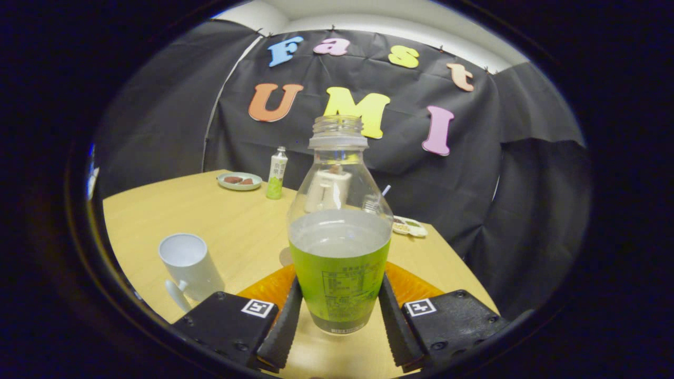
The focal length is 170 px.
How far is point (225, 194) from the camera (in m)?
0.52
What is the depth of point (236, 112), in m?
0.76
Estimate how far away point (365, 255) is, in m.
0.08
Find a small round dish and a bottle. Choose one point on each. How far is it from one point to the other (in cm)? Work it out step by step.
Small round dish: at (239, 187), depth: about 58.4 cm
Bottle: at (340, 216), depth: about 8.6 cm
Difference in the image plane: about 40.4 cm
Depth difference = 58.4 - 8.6 = 49.8 cm
Total distance = sqrt(difference in the image plane^2 + depth difference^2) = sqrt(40.4^2 + 49.8^2) = 64.1 cm
